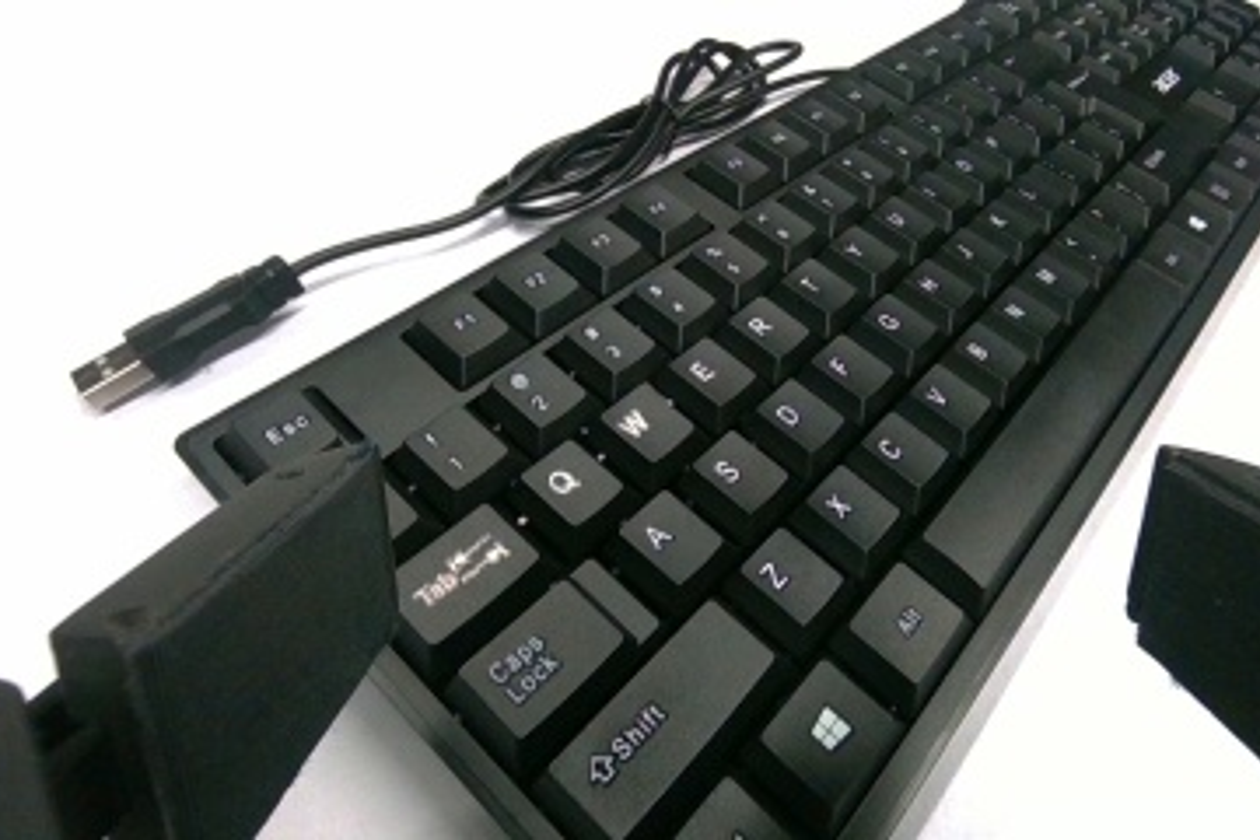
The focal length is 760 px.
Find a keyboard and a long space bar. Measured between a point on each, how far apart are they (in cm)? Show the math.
Keyboard: at (750, 425), depth ≈ 15.0 cm
Long space bar: at (974, 540), depth ≈ 14.0 cm
Offset in the image plane ≈ 4.6 cm
Depth offset = 15.0 - 14.0 = 1.0 cm
Straight-line distance = √(offset in the image plane² + depth offset²) = √(4.6² + 1.0²) = 4.7 cm
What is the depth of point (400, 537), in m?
0.123
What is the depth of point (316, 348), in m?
0.169
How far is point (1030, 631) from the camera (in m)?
0.149
